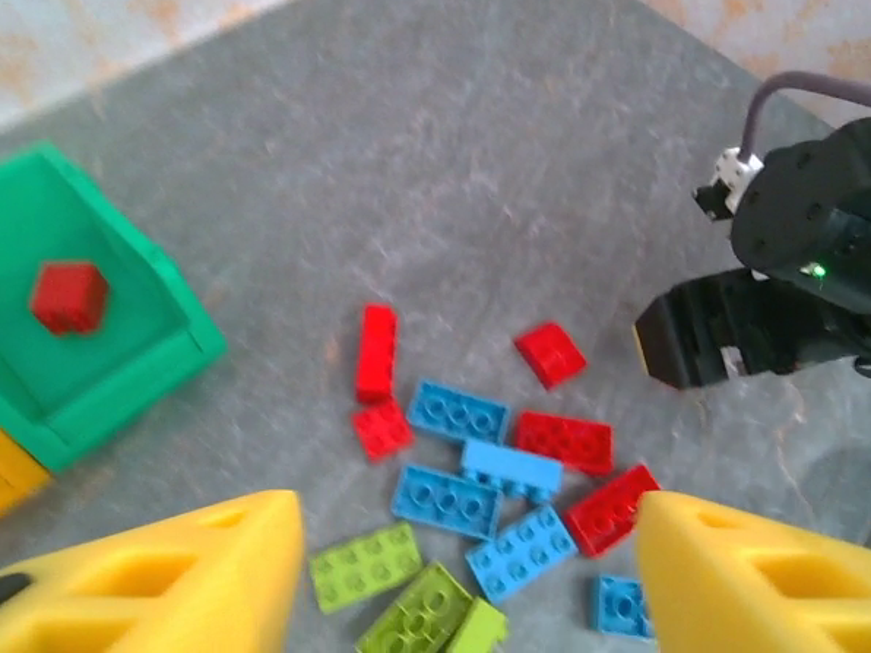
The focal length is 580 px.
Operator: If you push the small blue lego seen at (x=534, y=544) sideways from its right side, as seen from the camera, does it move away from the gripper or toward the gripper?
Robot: toward the gripper
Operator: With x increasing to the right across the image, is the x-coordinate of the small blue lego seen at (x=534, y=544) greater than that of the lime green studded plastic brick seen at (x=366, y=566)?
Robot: yes
